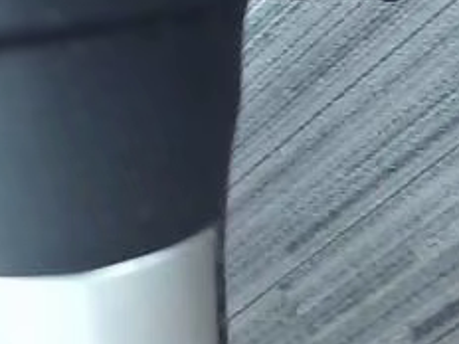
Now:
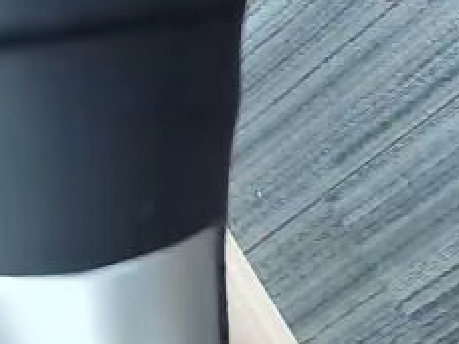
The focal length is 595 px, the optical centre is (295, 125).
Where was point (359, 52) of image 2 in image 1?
[309, 141]
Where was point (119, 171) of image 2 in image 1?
on the gripper
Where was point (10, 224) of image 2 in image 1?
on the gripper
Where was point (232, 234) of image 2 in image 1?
hidden
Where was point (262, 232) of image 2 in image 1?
hidden
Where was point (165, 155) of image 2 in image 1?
on the gripper
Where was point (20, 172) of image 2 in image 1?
on the gripper
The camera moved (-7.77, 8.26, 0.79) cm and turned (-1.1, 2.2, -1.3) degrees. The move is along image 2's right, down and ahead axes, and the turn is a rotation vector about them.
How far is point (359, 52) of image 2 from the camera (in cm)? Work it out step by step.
Same point in image 1: (309, 141)
Lens distortion: small
Without the rotation = (309, 141) rotated by (1.1, -2.2, 1.3) degrees = (286, 130)
Disparity in y = 130 - 52 = 78 px
Pixels from centre = 130 - 125 = 5 px
Depth = (focal length * move down - pixels from centre * move ahead) / disparity = (595 * 8.26 - 5 * 0.79) / 78 = (4914.7 - 3.95) / 78 = 4910.75 / 78 = 63.0 cm
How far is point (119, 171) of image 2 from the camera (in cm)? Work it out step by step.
Same point in image 1: it moves with the camera, so can't triangulate
Depth: about 5.4 cm
